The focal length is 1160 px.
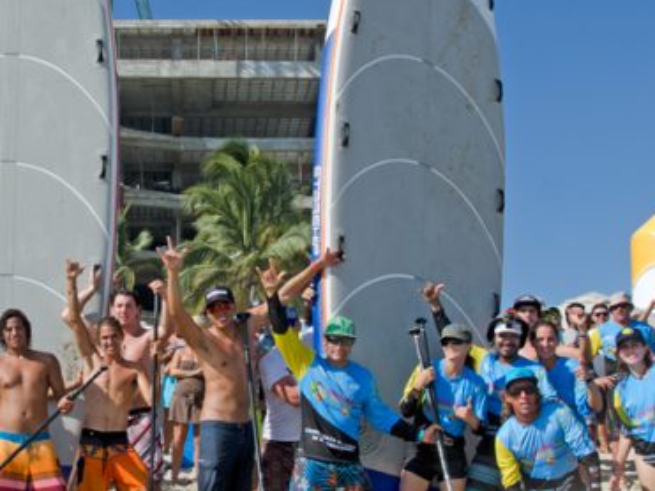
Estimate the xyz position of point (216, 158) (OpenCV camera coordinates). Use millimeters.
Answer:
(-2650, -2070, 27467)

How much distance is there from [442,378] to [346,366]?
0.66 m

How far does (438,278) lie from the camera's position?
22.8 feet

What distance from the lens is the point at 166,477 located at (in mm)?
8867

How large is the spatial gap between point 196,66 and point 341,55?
1223 inches

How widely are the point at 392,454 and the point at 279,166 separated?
2209 cm

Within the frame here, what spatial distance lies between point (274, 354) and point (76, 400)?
108cm

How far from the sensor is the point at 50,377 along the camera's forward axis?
5668 mm

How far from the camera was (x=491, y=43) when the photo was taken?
7.53m

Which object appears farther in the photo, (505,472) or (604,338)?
(604,338)

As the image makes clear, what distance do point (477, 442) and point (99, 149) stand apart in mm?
3036

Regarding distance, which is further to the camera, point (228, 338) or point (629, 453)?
point (629, 453)

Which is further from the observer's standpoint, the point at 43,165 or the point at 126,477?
the point at 43,165

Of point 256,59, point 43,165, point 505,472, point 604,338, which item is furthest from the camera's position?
point 256,59

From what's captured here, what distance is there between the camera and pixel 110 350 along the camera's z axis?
5820mm

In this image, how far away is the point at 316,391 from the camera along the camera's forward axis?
5226 mm

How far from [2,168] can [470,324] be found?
9.77 feet

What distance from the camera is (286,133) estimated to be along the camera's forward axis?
4088 centimetres

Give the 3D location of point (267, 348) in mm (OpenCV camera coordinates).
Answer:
(-351, 592, 6683)

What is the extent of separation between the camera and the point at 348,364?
536 centimetres

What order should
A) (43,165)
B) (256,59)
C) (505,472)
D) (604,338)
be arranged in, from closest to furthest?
1. (505,472)
2. (43,165)
3. (604,338)
4. (256,59)

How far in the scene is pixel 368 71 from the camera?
697 centimetres

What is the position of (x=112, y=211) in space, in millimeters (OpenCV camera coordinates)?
(-1337, -215, 7120)
